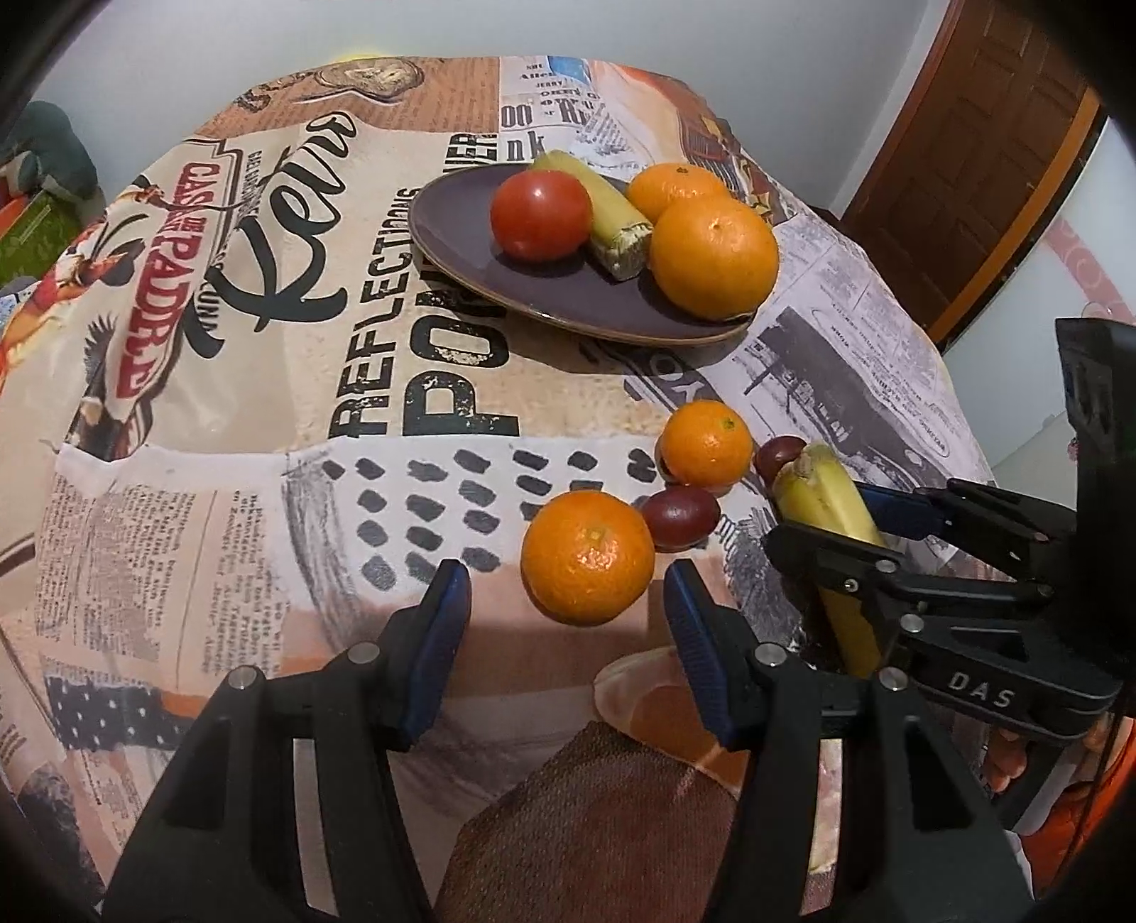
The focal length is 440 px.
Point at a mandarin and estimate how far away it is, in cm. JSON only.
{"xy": [586, 549], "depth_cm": 10.9}
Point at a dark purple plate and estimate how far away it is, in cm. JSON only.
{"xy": [569, 293], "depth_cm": 19.4}
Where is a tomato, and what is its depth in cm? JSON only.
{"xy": [542, 209], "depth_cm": 17.0}
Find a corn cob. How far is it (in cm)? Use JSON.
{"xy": [621, 232], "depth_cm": 19.0}
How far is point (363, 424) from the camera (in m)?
0.142
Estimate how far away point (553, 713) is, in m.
0.106
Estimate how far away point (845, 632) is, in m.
0.121
